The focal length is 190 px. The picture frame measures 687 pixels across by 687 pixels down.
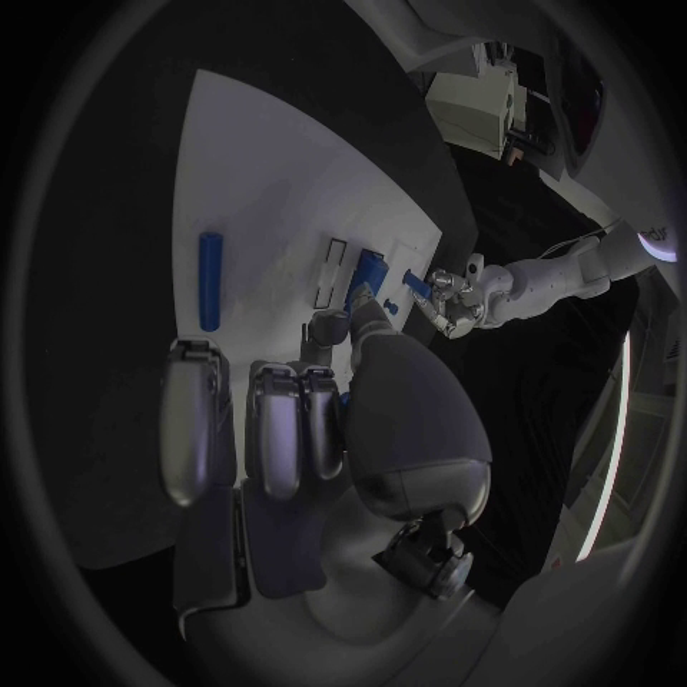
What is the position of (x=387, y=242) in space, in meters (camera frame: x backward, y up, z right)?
(-0.215, 0.096, 0.058)

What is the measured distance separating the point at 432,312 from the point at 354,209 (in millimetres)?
228

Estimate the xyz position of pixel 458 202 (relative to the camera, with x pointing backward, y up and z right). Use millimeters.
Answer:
(-303, 226, 240)

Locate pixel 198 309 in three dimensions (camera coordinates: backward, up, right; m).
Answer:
(-0.112, 0.018, -0.098)

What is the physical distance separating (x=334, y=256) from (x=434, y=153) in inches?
7.60

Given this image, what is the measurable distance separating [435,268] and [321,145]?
0.33 metres

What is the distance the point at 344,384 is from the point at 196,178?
0.29 meters

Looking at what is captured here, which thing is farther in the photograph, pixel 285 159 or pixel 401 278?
pixel 401 278

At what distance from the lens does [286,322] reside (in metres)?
0.17

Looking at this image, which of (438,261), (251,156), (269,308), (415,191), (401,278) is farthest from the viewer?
(438,261)

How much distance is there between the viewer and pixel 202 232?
9.1 centimetres

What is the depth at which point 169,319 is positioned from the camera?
3.92 inches

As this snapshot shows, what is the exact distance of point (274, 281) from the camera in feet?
0.47

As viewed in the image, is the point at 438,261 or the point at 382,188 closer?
the point at 382,188

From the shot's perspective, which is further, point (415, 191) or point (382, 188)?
point (415, 191)

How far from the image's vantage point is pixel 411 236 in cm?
24.3

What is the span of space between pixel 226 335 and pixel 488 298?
42.9cm

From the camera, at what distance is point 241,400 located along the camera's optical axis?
0.583ft

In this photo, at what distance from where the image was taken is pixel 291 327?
179mm

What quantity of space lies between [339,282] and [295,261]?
0.186 ft

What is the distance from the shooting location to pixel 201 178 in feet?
0.25

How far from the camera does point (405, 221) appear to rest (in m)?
0.22

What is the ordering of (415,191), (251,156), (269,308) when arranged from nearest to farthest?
(251,156)
(269,308)
(415,191)
